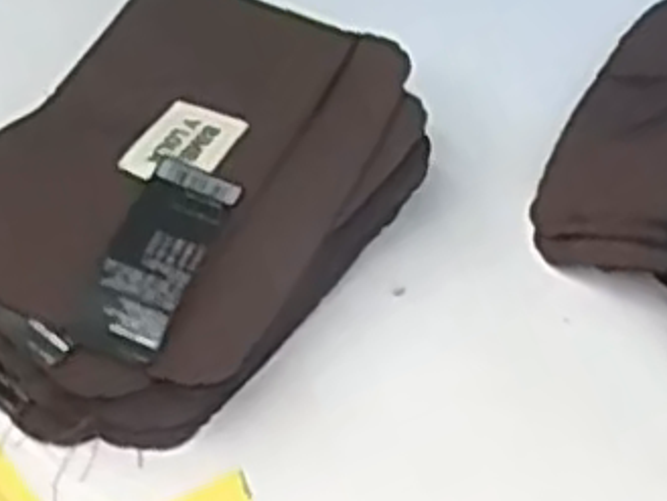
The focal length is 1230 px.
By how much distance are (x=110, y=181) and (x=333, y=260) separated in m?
0.09

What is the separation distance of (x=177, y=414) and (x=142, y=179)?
0.10 meters

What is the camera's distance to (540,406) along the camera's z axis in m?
0.47

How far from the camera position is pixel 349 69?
53.6 centimetres

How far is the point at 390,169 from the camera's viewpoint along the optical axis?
0.51 metres

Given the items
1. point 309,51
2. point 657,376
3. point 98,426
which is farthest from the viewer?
point 309,51

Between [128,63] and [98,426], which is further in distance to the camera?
[128,63]

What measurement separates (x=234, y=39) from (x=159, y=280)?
5.28 inches

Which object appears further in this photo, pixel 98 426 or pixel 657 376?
pixel 657 376

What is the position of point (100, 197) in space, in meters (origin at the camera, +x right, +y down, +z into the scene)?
(-0.091, -0.021, 0.476)

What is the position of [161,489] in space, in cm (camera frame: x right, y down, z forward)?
(-6.2, 8.6, 44.0)

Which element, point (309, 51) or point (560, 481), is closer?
point (560, 481)

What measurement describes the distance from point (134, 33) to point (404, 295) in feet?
0.54

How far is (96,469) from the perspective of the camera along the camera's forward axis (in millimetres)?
439

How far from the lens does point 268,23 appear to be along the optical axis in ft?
1.82

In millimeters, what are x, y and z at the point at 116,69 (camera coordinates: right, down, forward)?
(-93, -77, 520)

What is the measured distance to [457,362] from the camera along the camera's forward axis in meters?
0.48

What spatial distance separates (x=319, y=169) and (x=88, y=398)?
0.14 metres

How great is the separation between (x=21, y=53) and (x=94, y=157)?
80mm

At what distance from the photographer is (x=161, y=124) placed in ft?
1.62

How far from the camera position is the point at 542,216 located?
53.5 centimetres

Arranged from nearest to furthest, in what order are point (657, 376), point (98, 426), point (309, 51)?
1. point (98, 426)
2. point (657, 376)
3. point (309, 51)

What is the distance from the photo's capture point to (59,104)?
1.681 feet
